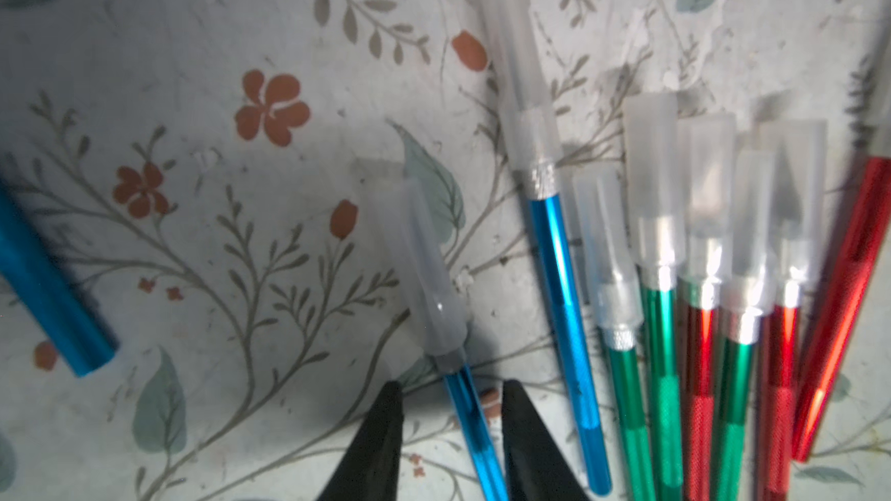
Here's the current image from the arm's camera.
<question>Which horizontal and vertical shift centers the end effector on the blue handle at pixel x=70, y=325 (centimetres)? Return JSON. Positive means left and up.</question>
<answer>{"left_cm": 9.0, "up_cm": 2.7}</answer>
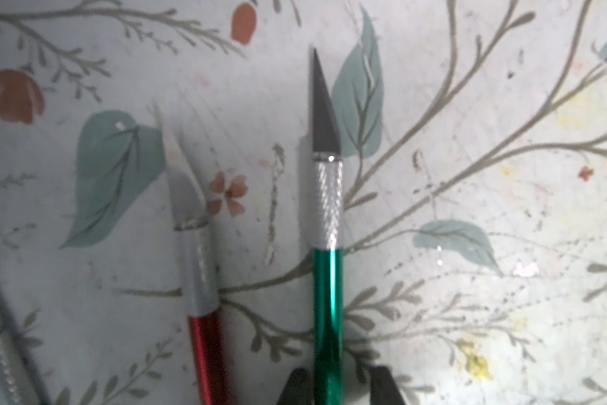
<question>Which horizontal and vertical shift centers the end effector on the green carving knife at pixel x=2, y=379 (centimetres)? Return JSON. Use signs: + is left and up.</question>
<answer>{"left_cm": 7.8, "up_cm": 1.2}</answer>
